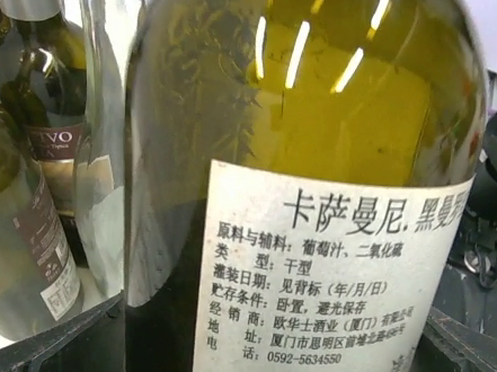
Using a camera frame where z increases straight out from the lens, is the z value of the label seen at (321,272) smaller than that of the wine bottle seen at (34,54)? yes
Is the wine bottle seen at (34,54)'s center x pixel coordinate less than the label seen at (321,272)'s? yes
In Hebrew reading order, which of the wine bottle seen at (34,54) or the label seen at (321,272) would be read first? the label
